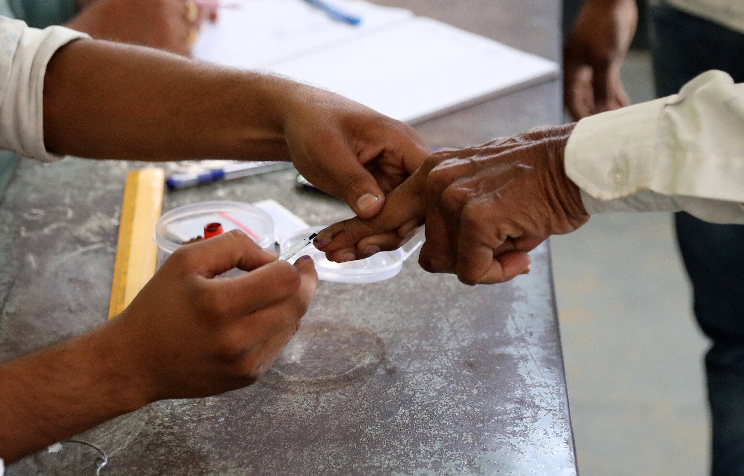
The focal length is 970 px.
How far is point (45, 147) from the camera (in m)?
0.709
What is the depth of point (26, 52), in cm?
68.3
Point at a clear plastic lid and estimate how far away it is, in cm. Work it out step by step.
Pixel: (350, 268)
Edges: (282, 251), (401, 268)
Size in the image = √((401 − 282)² + (268 − 251)²) = 120 px
True size ≈ 8.3 cm
Distance = focal length × true size ÷ size in the image = 970 × 8.3 ÷ 120 = 67.1 cm
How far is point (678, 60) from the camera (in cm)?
92.8
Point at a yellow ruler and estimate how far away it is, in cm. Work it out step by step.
Pixel: (137, 236)
Edges: (120, 311), (149, 169)
Size in the image = √((149 − 120)² + (311 − 169)²) = 145 px
True size ≈ 10.4 cm
Distance = focal length × true size ÷ size in the image = 970 × 10.4 ÷ 145 = 69.6 cm
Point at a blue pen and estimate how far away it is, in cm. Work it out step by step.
Pixel: (223, 173)
Edges: (165, 182), (290, 163)
Size in the image = √((290 − 165)² + (182 − 163)²) = 126 px
True size ≈ 9.9 cm
Distance = focal length × true size ÷ size in the image = 970 × 9.9 ÷ 126 = 76.2 cm
